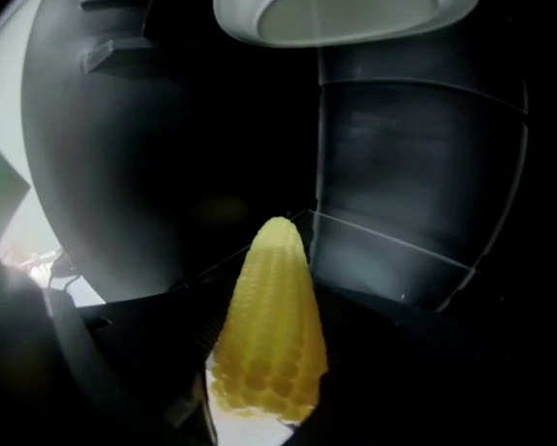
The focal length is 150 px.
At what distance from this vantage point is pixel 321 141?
0.219 metres

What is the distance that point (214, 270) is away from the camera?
155 mm

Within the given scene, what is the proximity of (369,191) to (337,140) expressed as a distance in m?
0.095

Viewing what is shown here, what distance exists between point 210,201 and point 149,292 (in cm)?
10.9

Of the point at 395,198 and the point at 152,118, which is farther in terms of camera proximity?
the point at 395,198

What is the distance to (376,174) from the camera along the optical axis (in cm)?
18.7

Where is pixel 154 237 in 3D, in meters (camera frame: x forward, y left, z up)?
(0.098, 0.102, -0.013)

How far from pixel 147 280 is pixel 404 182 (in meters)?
0.321

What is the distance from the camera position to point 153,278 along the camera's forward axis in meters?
0.106

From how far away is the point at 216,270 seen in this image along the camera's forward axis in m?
0.156

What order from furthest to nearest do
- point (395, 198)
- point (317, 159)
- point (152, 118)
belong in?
point (317, 159) > point (395, 198) > point (152, 118)

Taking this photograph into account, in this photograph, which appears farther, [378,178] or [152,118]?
[378,178]

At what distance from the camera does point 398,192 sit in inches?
6.99

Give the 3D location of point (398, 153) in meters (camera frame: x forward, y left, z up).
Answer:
(0.159, -0.166, 0.093)

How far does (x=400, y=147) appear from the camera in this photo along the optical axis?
155 mm

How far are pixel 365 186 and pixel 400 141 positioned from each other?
83 millimetres

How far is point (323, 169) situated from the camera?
0.779ft
